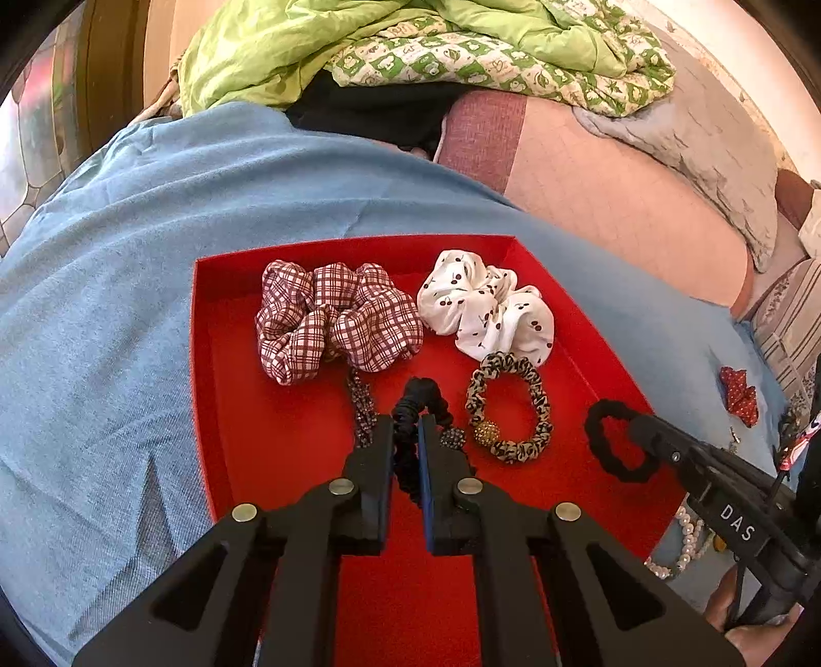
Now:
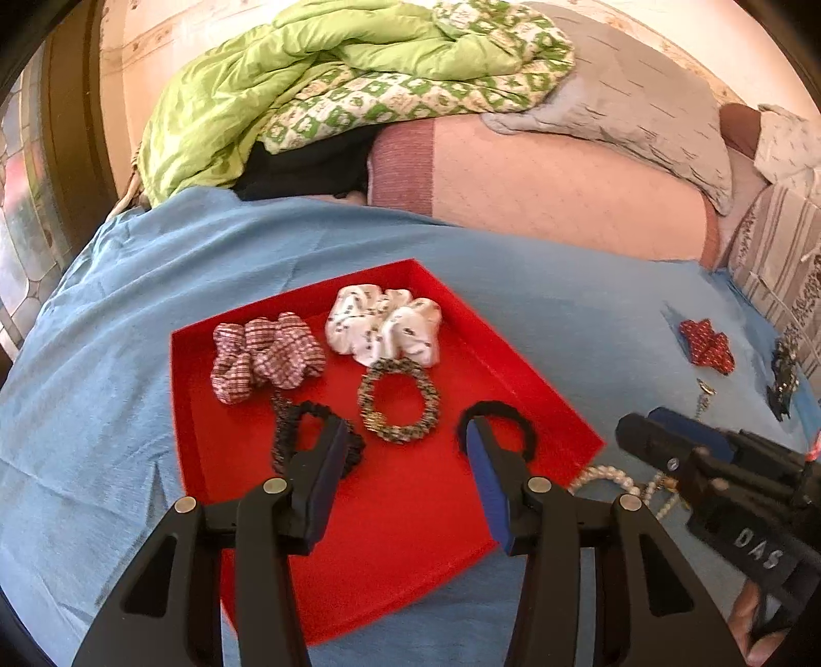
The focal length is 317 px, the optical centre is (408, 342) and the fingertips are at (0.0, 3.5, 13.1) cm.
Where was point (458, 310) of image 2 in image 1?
[566, 308]
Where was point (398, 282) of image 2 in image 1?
[492, 259]
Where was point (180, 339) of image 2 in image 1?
[207, 271]
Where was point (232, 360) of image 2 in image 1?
[291, 316]
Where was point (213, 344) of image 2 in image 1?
[259, 286]
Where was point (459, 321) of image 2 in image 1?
[563, 320]
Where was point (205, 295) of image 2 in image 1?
[241, 220]
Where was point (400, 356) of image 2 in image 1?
[514, 352]
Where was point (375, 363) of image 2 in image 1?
[491, 356]
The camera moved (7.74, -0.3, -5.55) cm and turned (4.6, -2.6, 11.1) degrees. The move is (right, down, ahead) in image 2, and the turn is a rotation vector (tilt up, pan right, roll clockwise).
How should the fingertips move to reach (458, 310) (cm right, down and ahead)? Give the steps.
In image 1: (566, 308)
Lens distortion: too large to triangulate
Depth ≈ 26.3 cm
Right of the camera ≈ 4.3 cm
Down from the camera ≈ -2.7 cm
Offset = (right, down, depth) − fingertips = (4.3, -2.7, 26.3) − (0.0, 3.5, 13.1) = (4.3, -6.2, 13.2) cm
Between the fingers? no
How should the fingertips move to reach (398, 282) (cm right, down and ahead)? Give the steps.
In image 1: (492, 259)
Lens distortion: small
With the camera's turn undone = (492, 259) rotated by (-4.6, 2.6, -11.1) degrees = (491, 269)
Disparity in x = 491 − 398 = 93 px
Pixels from centre = 491 − 408 = 83 px
Depth = (focal length × move right − pixels from centre × move ahead) / disparity = (317 × 7.74 − 83 × (-5.55)) / 93 = (2453.58 − (-460.65)) / 93 = 2914.23 / 93 = 31.3 cm
Right of the camera = (x − centre x) × depth / focal length = (398 − 408) × 31.3 / 317 = -1.0 cm
Down from the camera = (y − centre y) × depth / focal length = (282 − 342) × 31.3 / 317 = -5.9 cm
Offset = (right, down, depth) − fingertips = (-1.0, -5.9, 31.3) − (0.0, 3.5, 13.1) = (-1.0, -9.4, 18.2) cm
Between the fingers? no
